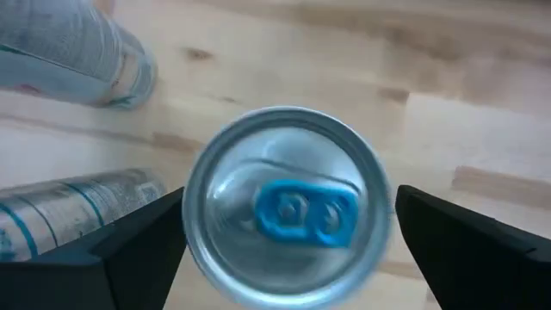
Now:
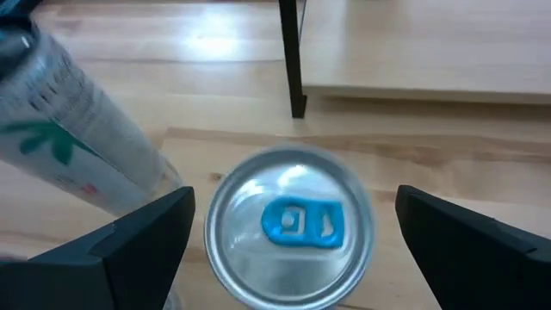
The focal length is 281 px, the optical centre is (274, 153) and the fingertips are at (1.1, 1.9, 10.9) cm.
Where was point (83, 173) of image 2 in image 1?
[17, 75]
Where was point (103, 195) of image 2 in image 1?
[49, 92]
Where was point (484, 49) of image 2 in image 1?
out of view
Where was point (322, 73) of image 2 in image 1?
out of view
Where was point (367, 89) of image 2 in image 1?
out of view
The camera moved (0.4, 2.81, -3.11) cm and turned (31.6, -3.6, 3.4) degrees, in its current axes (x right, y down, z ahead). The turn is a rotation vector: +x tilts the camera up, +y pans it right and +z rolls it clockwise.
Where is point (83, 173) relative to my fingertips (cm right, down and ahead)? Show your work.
Match in image 1: (17, 75)
Lens distortion: small
Corrected for the turn = (17, 75) rotated by (-31.6, 3.6, -3.4) degrees = (44, 249)
Shift in y = 249 - 173 = 76 px
Pixels from centre = 249 - 153 = 96 px
Depth = (focal length * move down - pixels from centre * move ahead) / shift = (281 * 2.81 - 96 * (-3.11)) / 76 = (789.61 - (-298.56)) / 76 = 1088.17 / 76 = 14.3 cm
Right of the camera = (x - centre x) * depth / focal length = (83 - 274) * 14.3 / 281 = -9.7 cm
Down from the camera = (y - centre y) * depth / focal length = (173 - 153) * 14.3 / 281 = 1.0 cm
From the fingertips = (right, down, depth) - fingertips = (-9.7, 1.0, 14.3) - (1.1, 1.9, 10.9) = (-10.8, -0.9, 3.4) cm
Between the fingers? no
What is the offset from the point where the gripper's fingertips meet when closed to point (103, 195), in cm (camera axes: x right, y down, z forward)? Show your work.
Match in image 1: (49, 92)
Lens distortion: small
Corrected for the turn = (49, 92) rotated by (-31.6, 3.6, -3.4) degrees = (68, 264)
Shift in y = 264 - 195 = 69 px
Pixels from centre = 264 - 153 = 111 px
Depth = (focal length * move down - pixels from centre * move ahead) / shift = (281 * 2.81 - 111 * (-3.11)) / 69 = (789.61 - (-345.21)) / 69 = 1134.82 / 69 = 16.4 cm
Right of the camera = (x - centre x) * depth / focal length = (103 - 274) * 16.4 / 281 = -10.0 cm
Down from the camera = (y - centre y) * depth / focal length = (195 - 153) * 16.4 / 281 = 2.5 cm
From the fingertips = (right, down, depth) - fingertips = (-10.0, 2.5, 16.4) - (1.1, 1.9, 10.9) = (-11.1, 0.6, 5.5) cm
Between the fingers? no
